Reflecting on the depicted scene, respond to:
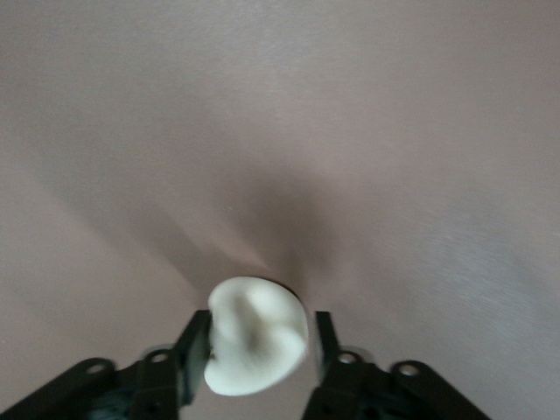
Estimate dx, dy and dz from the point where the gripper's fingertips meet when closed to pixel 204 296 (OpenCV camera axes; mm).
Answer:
(-32, -18, 19)

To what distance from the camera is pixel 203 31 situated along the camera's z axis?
15.1 cm

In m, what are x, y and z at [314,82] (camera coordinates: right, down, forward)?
(0.014, -0.058, 0.150)

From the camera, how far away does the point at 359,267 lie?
168mm

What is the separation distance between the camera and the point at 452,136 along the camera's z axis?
0.485 ft

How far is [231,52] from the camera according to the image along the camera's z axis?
152 mm

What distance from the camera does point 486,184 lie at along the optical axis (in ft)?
0.495

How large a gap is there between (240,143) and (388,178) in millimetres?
71

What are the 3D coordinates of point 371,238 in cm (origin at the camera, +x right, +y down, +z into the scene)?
(4.3, 1.2, 16.4)

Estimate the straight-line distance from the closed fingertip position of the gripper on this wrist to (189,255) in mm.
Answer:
58

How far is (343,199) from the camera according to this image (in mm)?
161

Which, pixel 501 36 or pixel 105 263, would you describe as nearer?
pixel 501 36

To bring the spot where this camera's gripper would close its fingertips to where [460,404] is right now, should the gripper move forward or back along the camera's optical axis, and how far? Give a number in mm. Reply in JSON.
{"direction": "back", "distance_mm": 72}

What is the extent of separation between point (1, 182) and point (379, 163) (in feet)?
0.655

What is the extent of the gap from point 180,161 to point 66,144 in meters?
0.062

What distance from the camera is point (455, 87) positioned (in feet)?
0.470

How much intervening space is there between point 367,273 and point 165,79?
0.442 feet

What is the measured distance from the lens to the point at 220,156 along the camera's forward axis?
16.4 centimetres

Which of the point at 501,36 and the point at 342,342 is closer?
the point at 501,36

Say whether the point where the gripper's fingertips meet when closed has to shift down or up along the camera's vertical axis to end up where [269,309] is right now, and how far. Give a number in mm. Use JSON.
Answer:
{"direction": "up", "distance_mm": 19}

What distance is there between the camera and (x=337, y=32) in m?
0.144

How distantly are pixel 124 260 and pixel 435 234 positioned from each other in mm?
161

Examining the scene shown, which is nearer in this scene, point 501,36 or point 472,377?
point 501,36

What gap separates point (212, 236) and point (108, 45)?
0.340ft

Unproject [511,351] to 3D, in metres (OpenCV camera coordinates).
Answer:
(0.114, 0.069, 0.168)
